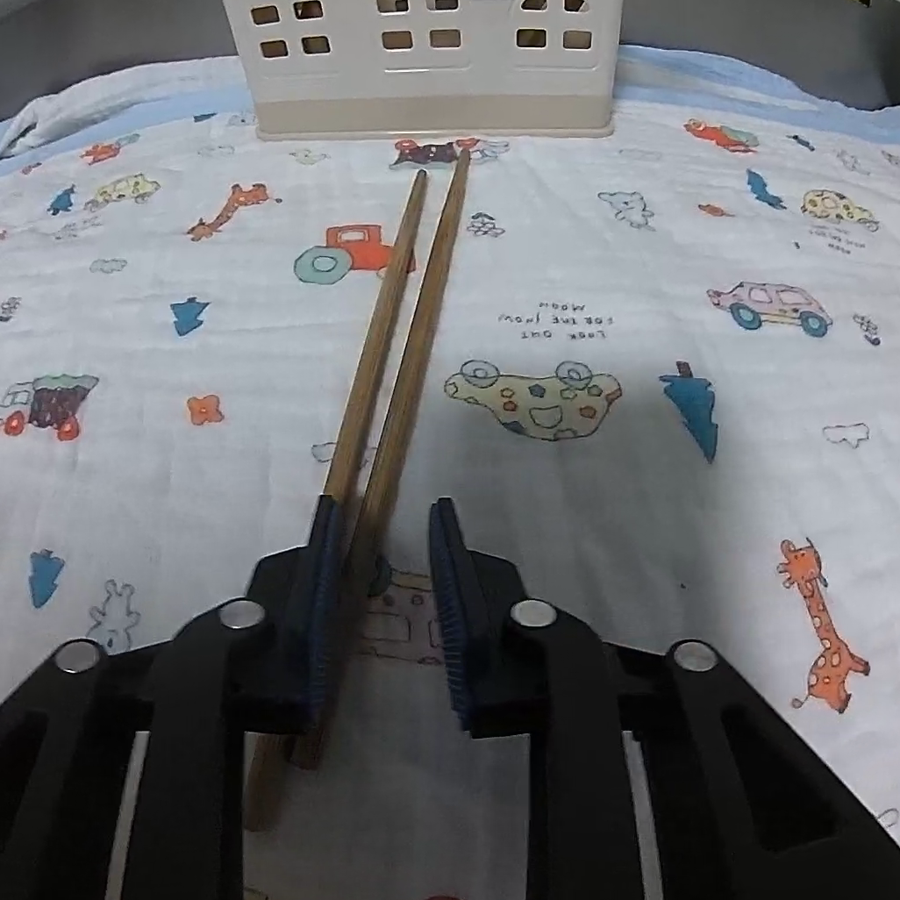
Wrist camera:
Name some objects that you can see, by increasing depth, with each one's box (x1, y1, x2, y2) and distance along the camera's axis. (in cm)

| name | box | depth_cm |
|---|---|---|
| wooden chopstick | [243, 170, 428, 831] | 9.8 |
| wooden chopstick | [292, 149, 470, 768] | 13.8 |

